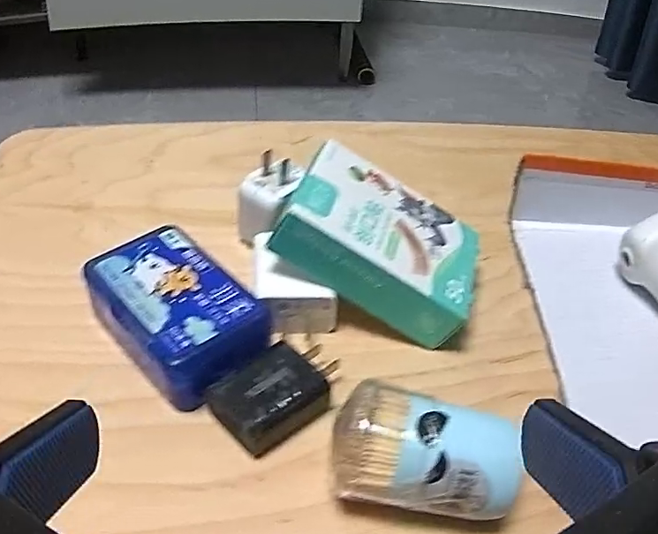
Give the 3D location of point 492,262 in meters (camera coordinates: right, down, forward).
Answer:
(0.087, -0.002, 0.336)

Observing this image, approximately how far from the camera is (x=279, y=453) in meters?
0.241

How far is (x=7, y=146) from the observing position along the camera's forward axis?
1.281 feet

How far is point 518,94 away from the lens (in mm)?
1213

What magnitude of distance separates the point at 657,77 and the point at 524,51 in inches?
12.43

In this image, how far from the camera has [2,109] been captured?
104.5 cm

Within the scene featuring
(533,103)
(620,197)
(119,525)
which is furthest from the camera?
(533,103)

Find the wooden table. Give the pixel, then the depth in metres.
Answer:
(34, 219), 0.335 metres

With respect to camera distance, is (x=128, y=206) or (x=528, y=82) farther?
(x=528, y=82)

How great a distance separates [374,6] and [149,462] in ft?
4.382

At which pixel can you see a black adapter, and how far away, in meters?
(272, 395), 0.240 meters

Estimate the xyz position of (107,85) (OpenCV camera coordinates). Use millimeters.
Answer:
(-410, -336, 1118)

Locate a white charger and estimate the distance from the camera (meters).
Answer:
[260, 197], 0.310 meters

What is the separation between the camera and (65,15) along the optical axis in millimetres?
938

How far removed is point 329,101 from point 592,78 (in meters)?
0.626

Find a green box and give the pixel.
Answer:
[375,243]

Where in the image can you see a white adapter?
(294, 294)

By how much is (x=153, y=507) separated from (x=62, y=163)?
242mm

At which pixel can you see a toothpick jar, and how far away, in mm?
(427, 453), 203 mm

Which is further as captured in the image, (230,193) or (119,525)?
(230,193)

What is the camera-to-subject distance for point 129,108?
1.067m

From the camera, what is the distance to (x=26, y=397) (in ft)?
0.810

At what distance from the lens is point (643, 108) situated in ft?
4.070
